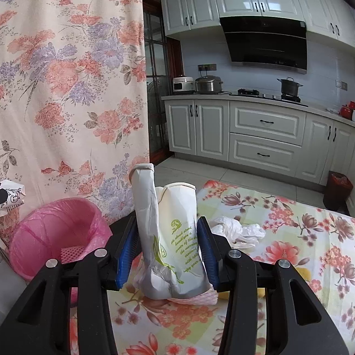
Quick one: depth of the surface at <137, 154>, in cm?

63.3 cm

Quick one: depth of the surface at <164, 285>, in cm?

7.8 cm

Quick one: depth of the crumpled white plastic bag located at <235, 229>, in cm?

27.5 cm

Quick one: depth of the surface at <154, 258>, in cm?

8.1 cm

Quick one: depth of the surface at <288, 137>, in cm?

124.4 cm

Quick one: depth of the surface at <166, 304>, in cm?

20.8 cm

